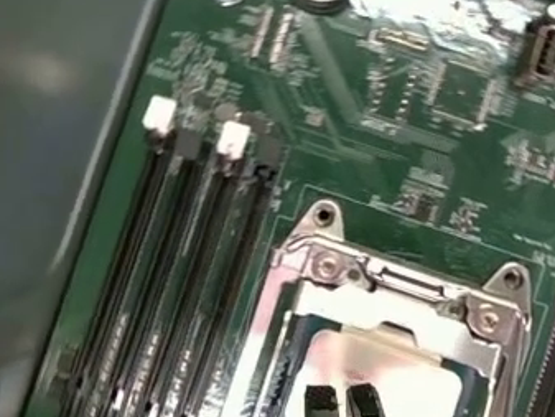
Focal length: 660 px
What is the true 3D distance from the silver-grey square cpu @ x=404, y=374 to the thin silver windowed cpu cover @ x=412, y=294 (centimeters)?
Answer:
~2.1 centimetres
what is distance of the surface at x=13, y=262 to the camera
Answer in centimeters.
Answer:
~15.5 centimetres
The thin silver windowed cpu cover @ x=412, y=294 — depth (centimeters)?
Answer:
~18.0 centimetres
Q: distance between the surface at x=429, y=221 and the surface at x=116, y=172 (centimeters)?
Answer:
~9.0 centimetres
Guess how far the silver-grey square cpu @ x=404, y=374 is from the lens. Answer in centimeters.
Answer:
~17.8 centimetres
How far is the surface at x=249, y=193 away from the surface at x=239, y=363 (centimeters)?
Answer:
~4.7 centimetres
